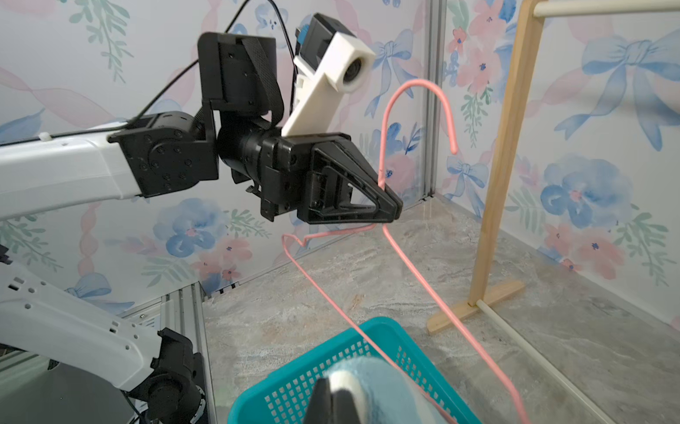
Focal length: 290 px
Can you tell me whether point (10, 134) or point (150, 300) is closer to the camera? Point (10, 134)
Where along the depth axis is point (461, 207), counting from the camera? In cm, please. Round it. Roughly 86 cm
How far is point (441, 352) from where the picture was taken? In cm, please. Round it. Roughly 50 cm
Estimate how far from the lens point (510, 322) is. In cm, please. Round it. Roughly 53 cm
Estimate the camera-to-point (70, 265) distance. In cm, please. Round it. Roughly 59 cm
